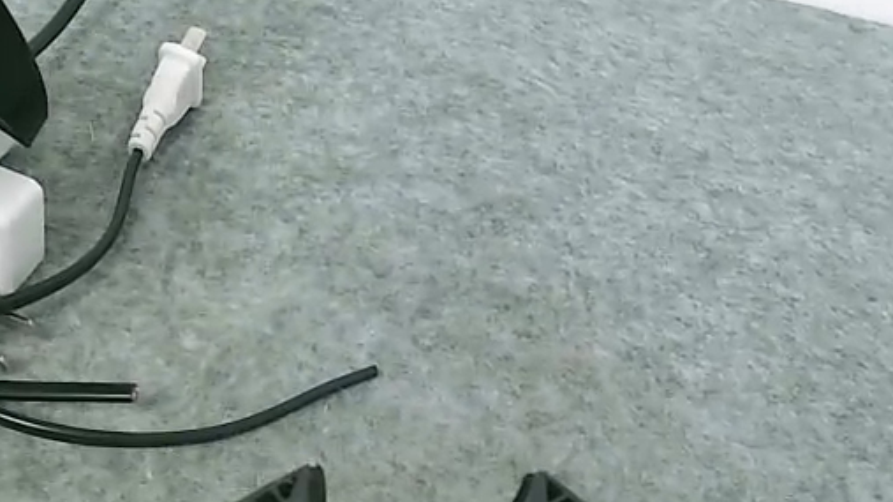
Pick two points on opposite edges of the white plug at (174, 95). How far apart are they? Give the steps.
True span ≈ 1.9 cm
Edge pixels: (148, 87), (200, 104)
Span in the image = √((200 − 148)² + (104 − 87)²) = 55 px
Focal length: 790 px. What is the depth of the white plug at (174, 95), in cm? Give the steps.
Depth = focal length × true span ÷ span in the image = 790 × 1.9 ÷ 55 = 27.3 cm
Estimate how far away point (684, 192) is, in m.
0.290
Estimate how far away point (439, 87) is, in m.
0.304
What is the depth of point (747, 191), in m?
0.296
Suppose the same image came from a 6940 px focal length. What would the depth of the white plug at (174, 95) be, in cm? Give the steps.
Depth = focal length × true span ÷ span in the image = 6940 × 1.9 ÷ 55 = 239.7 cm
